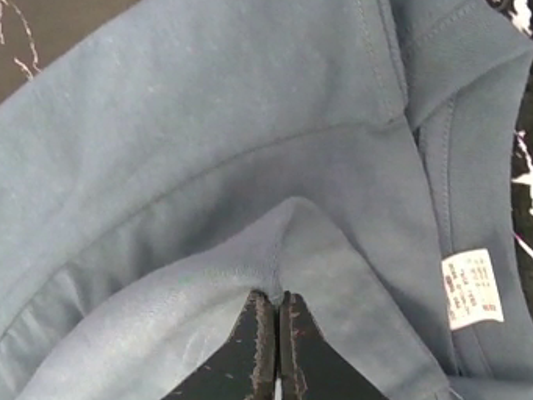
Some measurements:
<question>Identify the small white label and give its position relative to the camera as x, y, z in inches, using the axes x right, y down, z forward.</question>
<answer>2.6, 0.7, 8.7</answer>
